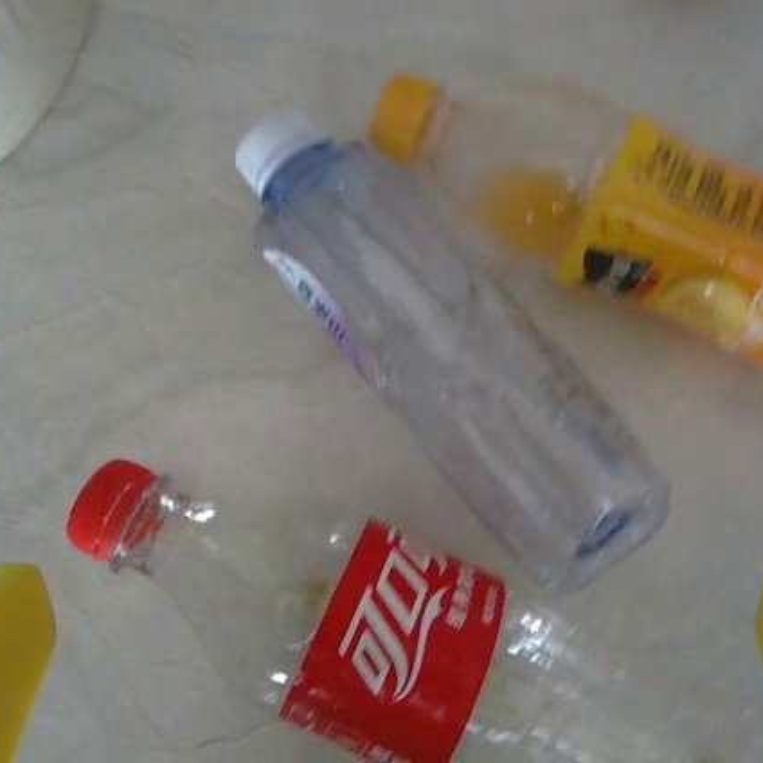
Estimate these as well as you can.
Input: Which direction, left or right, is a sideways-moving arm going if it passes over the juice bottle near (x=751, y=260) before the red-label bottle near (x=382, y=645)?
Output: left
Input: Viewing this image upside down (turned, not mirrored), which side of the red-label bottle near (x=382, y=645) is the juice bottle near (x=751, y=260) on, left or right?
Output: left
